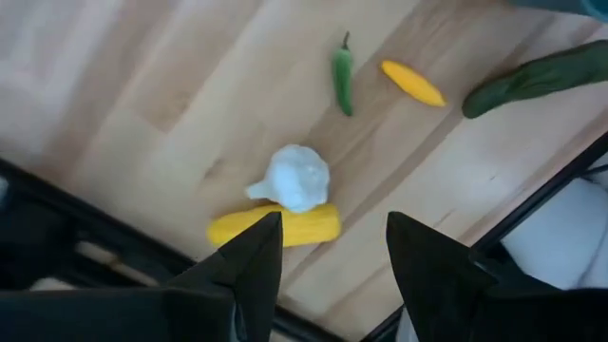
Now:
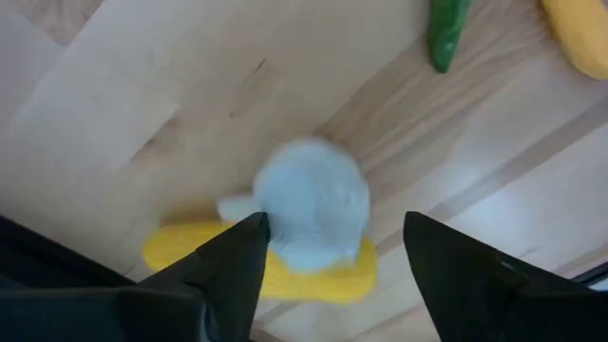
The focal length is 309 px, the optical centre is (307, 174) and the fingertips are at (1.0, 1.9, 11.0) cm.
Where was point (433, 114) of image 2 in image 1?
[353, 138]
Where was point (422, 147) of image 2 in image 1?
[353, 155]
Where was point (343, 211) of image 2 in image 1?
[313, 178]
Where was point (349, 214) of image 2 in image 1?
[316, 179]
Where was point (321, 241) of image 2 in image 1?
[303, 196]
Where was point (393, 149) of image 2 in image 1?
[341, 156]
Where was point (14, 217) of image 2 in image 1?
[137, 226]
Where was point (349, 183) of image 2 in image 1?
[314, 163]
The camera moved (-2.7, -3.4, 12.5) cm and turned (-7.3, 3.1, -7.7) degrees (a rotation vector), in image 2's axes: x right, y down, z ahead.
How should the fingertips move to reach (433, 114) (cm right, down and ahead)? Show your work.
Same point in image 1: (353, 138)
Lens distortion: small
Corrected for the turn = (353, 138) rotated by (7.3, -3.1, 7.7) degrees = (344, 103)
Disparity in x = 344 − 433 = -89 px
Pixels from centre = 344 − 307 = 37 px
Depth = (focal length × move right − pixels from centre × move ahead) / disparity = (309 × (-2.7) − 37 × 12.5) / (-89) = (-834.3 − 462.5) / (-89) = -1296.8 / (-89) = 14.6 cm
Right of the camera = (x − centre x) × depth / focal length = (433 − 307) × 14.6 / 309 = 6.0 cm
Down from the camera = (y − centre y) × depth / focal length = (114 − 174) × 14.6 / 309 = -2.8 cm
Offset = (right, down, depth) − fingertips = (6.0, -2.8, 14.6) − (1.0, 1.9, 11.0) = (5.0, -4.7, 3.6) cm
Between the fingers? no
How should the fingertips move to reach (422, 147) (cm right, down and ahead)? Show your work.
Same point in image 1: (353, 155)
Lens distortion: small
Corrected for the turn = (353, 155) rotated by (7.3, -3.1, 7.7) degrees = (341, 121)
Disparity in x = 341 − 422 = -81 px
Pixels from centre = 341 − 307 = 34 px
Depth = (focal length × move right − pixels from centre × move ahead) / disparity = (309 × (-2.7) − 34 × 12.5) / (-81) = (-834.3 − 425) / (-81) = -1259.3 / (-81) = 15.5 cm
Right of the camera = (x − centre x) × depth / focal length = (422 − 307) × 15.5 / 309 = 5.8 cm
Down from the camera = (y − centre y) × depth / focal length = (147 − 174) × 15.5 / 309 = -1.4 cm
Offset = (right, down, depth) − fingertips = (5.8, -1.4, 15.5) − (1.0, 1.9, 11.0) = (4.8, -3.3, 4.5) cm
Between the fingers? no
